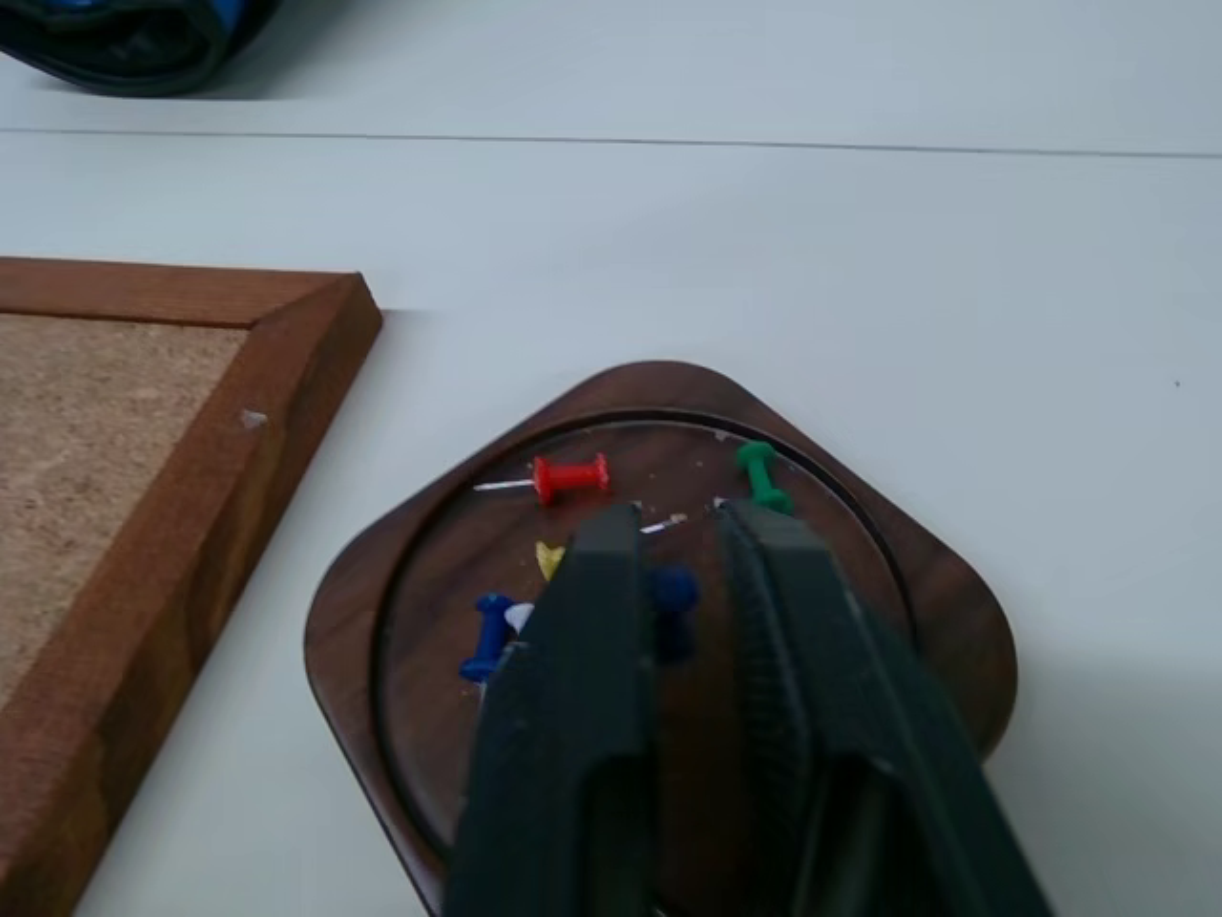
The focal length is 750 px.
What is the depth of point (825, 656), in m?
0.07
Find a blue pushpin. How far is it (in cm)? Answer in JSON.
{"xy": [493, 631], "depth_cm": 11.8}
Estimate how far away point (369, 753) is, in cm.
10.9
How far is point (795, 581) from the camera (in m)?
0.07
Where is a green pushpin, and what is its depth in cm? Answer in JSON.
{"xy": [753, 457], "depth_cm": 13.5}
